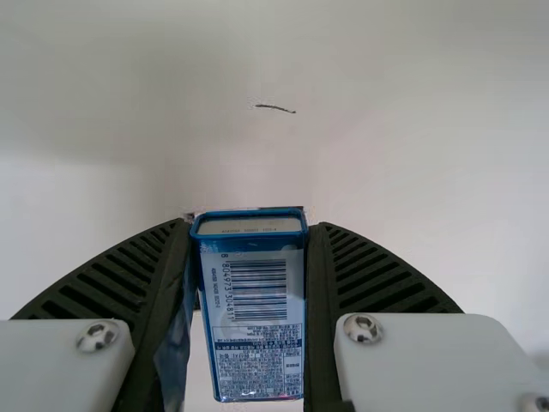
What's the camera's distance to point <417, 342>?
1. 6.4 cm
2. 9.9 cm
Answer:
1
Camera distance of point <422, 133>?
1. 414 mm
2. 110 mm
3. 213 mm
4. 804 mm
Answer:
3
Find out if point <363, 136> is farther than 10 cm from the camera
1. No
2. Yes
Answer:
2
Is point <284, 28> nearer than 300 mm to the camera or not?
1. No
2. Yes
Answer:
2
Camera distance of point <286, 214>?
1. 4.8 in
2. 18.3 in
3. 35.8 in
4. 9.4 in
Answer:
1
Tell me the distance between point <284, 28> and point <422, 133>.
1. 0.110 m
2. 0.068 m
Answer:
1
